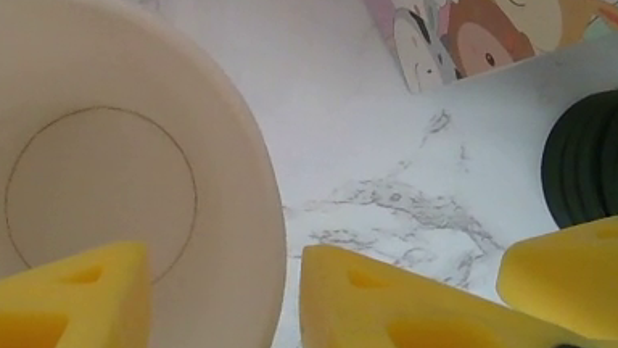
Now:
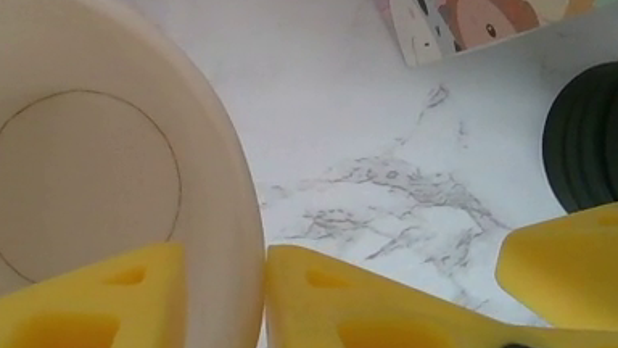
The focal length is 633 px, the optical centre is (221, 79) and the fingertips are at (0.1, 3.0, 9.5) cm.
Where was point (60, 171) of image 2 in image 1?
[85, 186]
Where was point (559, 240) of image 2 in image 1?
[558, 253]
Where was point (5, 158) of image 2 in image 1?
[35, 173]
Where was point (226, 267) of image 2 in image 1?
[245, 270]
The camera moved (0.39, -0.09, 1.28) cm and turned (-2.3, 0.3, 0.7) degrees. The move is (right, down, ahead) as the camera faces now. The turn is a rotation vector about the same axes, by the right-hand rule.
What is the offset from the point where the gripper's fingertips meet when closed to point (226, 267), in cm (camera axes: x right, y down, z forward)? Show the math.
Match in image 1: (245, 270)
Lens distortion: small
Without the rotation = (245, 270) rotated by (2.3, -0.3, -0.7) degrees = (244, 242)
Disparity in y = 242 - 267 = -25 px
Pixels from centre = 242 - 79 = 163 px
Depth = (focal length × move down - pixels from centre × move ahead) / disparity = (633 × (-0.09) - 163 × 1.28) / (-25) = (-56.97 - 208.64) / (-25) = -265.61 / (-25) = 10.6 cm
Right of the camera = (x - centre x) × depth / focal length = (226 - 221) × 10.6 / 633 = 0.1 cm
Down from the camera = (y - centre y) × depth / focal length = (267 - 79) × 10.6 / 633 = 3.1 cm
From the fingertips = (right, down, depth) - fingertips = (0.1, 3.1, 10.6) - (0.1, 3.0, 9.5) = (0.0, 0.1, 1.1) cm
Is that point where the fingertips would close? maybe
